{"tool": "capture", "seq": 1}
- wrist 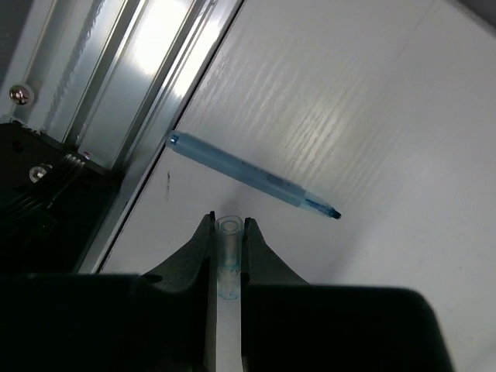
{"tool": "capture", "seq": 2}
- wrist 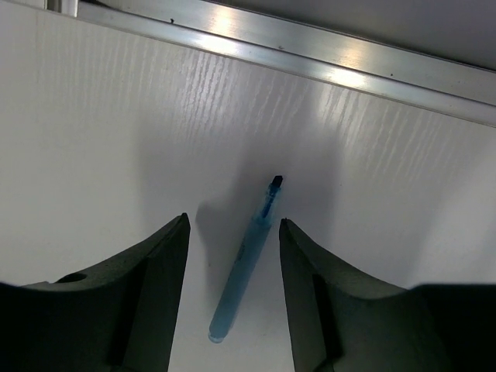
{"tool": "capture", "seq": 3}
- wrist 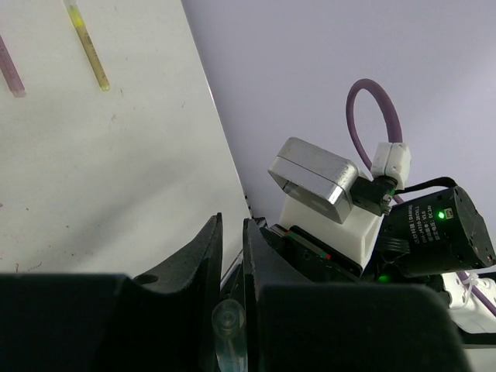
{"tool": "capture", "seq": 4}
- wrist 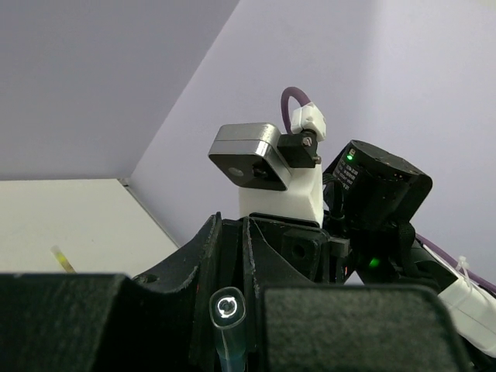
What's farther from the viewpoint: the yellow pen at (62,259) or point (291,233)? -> The yellow pen at (62,259)
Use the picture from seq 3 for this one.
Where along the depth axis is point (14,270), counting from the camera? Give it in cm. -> 28.2 centimetres
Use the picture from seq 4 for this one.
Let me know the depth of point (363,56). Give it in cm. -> 66.3 centimetres
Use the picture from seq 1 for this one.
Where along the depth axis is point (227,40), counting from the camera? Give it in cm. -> 15.8 centimetres
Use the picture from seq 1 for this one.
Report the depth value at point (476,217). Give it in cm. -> 18.1 centimetres
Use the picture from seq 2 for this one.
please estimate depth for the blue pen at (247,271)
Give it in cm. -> 16.7 centimetres
